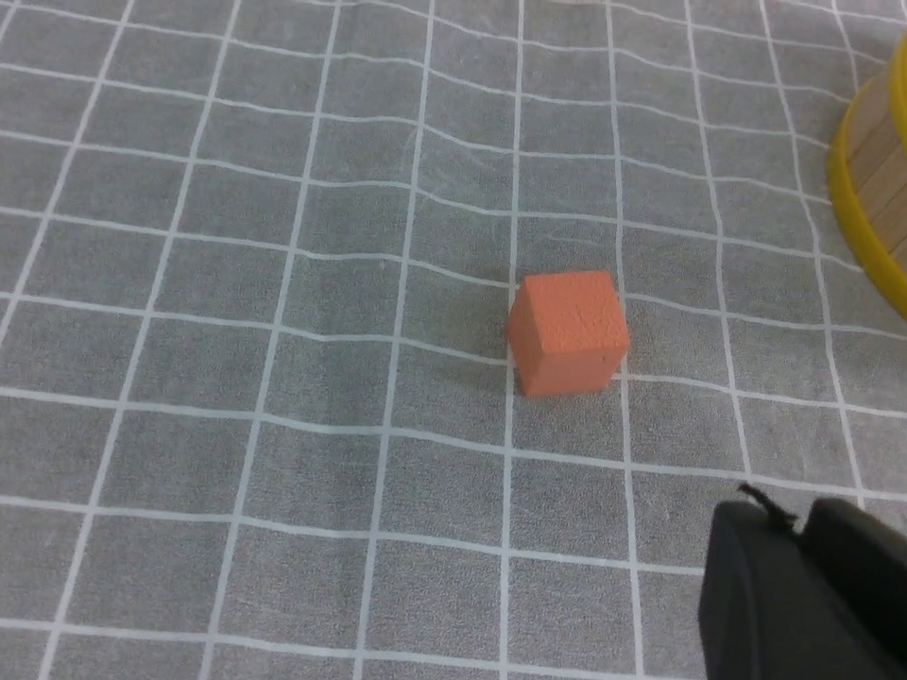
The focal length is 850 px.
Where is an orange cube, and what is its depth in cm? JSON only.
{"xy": [566, 329], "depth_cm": 31.8}
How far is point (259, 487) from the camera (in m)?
0.301
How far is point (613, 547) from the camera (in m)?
0.314
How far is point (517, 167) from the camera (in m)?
0.403
